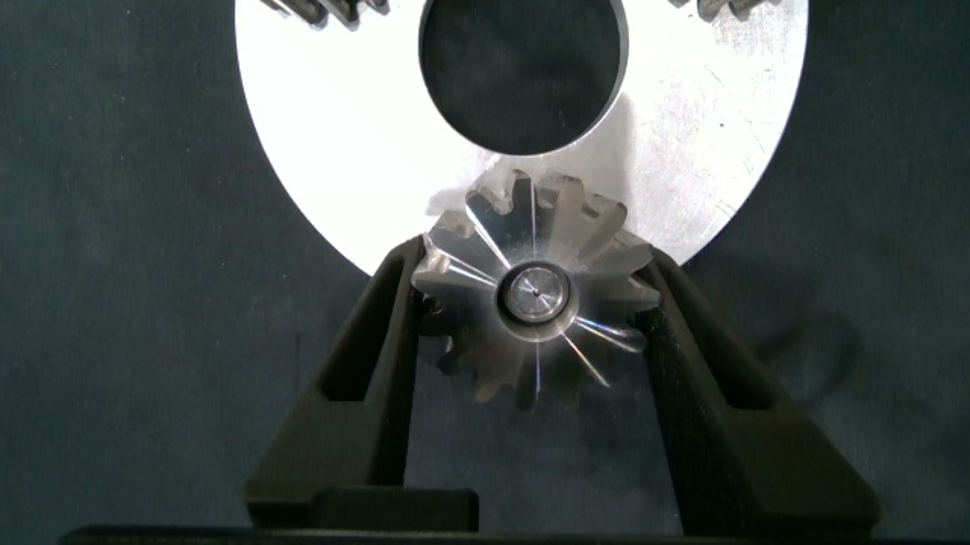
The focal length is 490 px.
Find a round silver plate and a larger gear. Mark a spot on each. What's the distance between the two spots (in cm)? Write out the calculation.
Round silver plate: at (379, 167), depth ≈ 12.4 cm
Larger gear: at (534, 259), depth ≈ 10.0 cm
Difference in the image plane ≈ 4.4 cm
Depth difference = 12.4 - 10.0 = 2.4 cm
Total distance = √(difference in the image plane² + depth difference²) = √(4.4² + 2.4²) = 5.0 cm
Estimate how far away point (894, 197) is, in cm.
13.6
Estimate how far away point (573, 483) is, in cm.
15.5
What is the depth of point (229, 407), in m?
0.14
